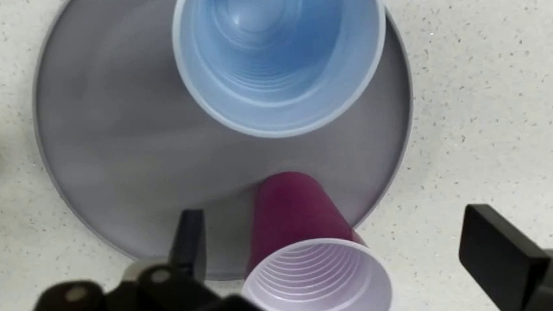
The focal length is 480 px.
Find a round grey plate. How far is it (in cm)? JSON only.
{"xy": [144, 160], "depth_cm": 35.4}
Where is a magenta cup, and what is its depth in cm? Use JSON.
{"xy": [316, 279], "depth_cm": 30.3}
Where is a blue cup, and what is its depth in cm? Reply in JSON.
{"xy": [279, 19], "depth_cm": 31.3}
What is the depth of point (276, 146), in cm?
35.7
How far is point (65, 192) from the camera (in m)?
0.355
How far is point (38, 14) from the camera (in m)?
0.307
